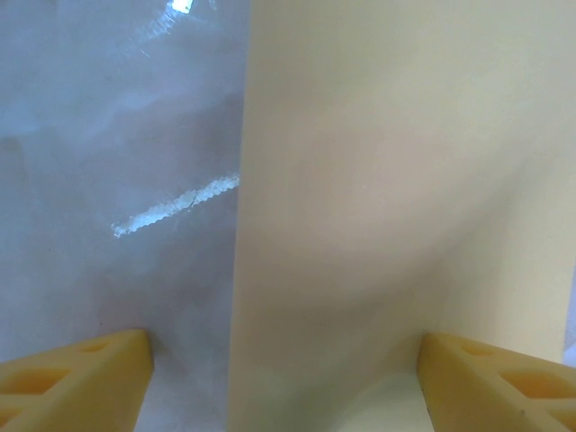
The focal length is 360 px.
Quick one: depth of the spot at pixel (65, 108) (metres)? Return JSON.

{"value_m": 0.079}

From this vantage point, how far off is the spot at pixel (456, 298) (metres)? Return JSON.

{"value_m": 0.088}

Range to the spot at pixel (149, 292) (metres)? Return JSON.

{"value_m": 0.088}

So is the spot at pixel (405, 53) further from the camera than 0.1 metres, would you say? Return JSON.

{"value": false}

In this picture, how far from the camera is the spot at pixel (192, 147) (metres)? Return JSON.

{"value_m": 0.081}

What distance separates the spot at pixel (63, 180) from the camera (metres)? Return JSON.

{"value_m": 0.083}

